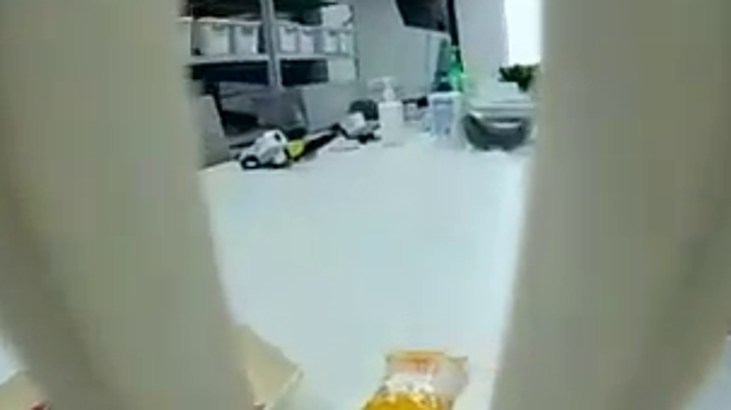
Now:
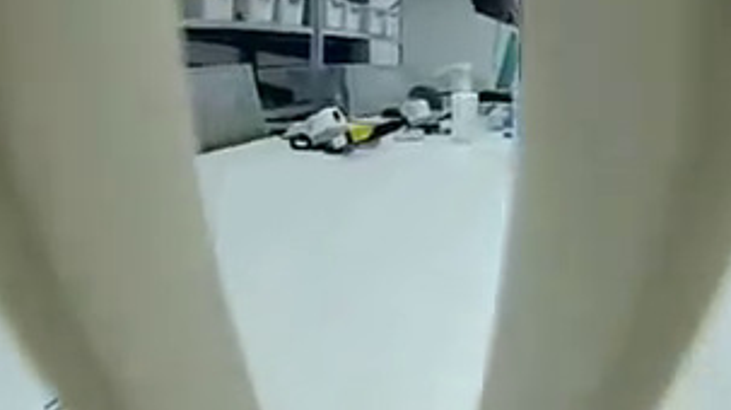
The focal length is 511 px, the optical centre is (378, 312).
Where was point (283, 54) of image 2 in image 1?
[244, 81]
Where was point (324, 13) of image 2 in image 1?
[278, 39]
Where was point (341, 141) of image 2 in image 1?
[281, 157]
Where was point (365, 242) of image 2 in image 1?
[279, 226]
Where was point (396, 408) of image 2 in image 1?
[266, 304]
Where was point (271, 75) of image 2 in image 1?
[234, 103]
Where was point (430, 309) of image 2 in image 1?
[307, 257]
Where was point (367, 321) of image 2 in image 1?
[264, 268]
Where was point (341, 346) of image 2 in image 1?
[243, 281]
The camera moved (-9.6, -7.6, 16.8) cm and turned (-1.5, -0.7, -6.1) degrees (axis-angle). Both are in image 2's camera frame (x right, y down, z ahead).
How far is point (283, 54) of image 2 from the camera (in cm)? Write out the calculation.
Same point in image 1: (244, 81)
Lens distortion: too large to triangulate
Depth by eye ≈ 309.0 cm
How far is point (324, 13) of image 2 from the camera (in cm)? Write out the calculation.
Same point in image 1: (278, 39)
Lens distortion: too large to triangulate
Depth by eye ≈ 299.9 cm
